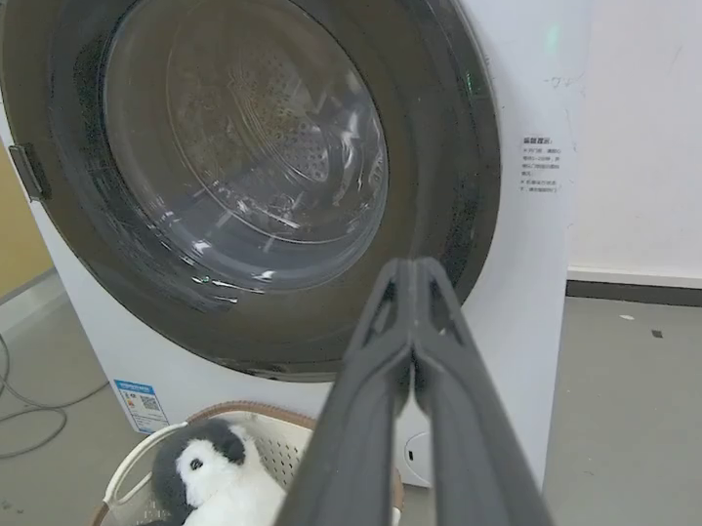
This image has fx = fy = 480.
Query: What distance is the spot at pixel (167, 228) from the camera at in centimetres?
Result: Roughly 57cm
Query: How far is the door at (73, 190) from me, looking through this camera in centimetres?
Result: Roughly 54cm
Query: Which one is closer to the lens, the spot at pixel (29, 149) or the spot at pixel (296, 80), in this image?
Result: The spot at pixel (296, 80)
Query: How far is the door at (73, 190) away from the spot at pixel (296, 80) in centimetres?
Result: Roughly 27cm
